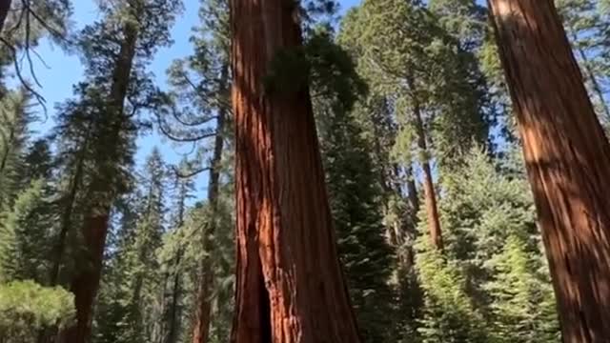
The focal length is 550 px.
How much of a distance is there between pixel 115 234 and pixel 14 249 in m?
4.31

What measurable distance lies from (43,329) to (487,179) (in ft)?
36.7

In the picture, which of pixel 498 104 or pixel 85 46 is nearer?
pixel 85 46

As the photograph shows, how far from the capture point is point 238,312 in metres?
3.26

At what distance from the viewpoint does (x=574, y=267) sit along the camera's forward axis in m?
2.60

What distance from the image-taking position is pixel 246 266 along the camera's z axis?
3279 mm

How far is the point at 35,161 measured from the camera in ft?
29.2

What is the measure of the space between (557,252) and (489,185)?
11.9 meters

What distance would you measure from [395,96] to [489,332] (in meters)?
11.7

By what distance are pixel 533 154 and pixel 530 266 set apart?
8.97 metres

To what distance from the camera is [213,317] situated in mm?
14766

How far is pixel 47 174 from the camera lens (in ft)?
29.7

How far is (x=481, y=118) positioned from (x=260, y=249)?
70.9 ft

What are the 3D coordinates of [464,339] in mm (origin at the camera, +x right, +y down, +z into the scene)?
(3108, 3275, 10633)

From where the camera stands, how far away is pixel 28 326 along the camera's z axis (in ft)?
20.5

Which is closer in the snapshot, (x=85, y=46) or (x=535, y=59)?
(x=535, y=59)

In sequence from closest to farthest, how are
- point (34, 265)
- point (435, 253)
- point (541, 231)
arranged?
point (541, 231) → point (34, 265) → point (435, 253)

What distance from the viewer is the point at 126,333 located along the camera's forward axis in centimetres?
2327

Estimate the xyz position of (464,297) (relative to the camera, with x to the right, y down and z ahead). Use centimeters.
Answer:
(350, 277, 1198)

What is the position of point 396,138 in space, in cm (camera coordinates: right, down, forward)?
(336, -120, 1995)

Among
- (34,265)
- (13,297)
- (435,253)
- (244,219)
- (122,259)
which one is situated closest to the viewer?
(244,219)

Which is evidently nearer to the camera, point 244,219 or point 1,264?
point 244,219

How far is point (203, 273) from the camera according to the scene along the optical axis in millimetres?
13195
